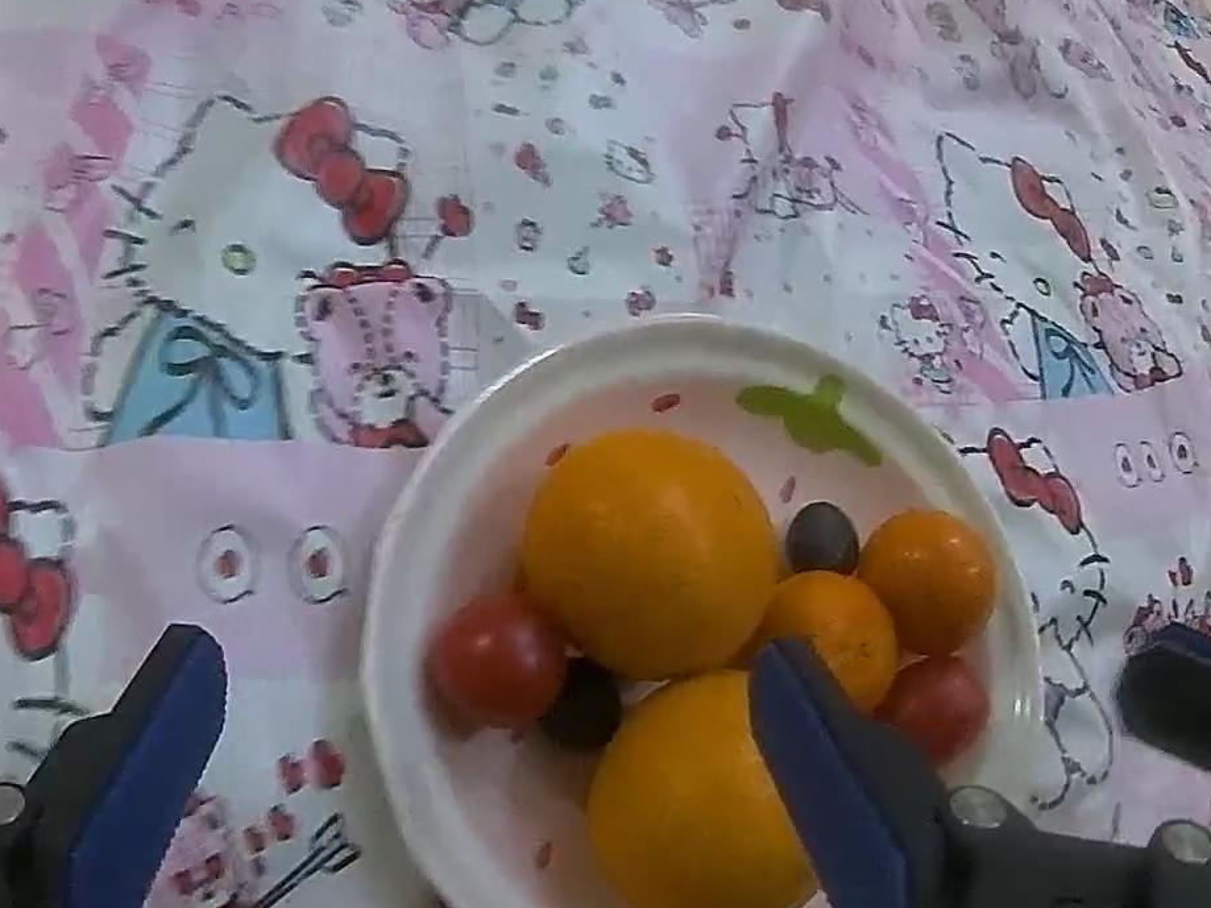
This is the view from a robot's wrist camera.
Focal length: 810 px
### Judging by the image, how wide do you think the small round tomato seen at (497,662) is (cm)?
3.0cm

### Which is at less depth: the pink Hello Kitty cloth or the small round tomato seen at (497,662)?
The small round tomato

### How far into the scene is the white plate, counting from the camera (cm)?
17.5cm

